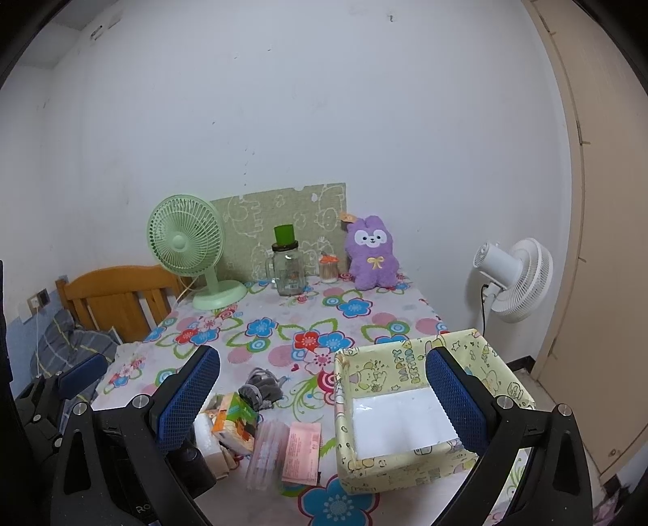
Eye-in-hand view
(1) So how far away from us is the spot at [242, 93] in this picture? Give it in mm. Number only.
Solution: 592
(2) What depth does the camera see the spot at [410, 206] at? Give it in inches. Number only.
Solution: 28.9
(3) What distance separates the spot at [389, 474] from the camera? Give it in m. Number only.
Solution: 0.157
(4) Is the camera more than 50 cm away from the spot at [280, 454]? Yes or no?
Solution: no
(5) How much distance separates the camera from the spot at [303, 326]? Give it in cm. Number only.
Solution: 53.6
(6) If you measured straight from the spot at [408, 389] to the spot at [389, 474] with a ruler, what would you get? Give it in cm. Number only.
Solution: 16.6
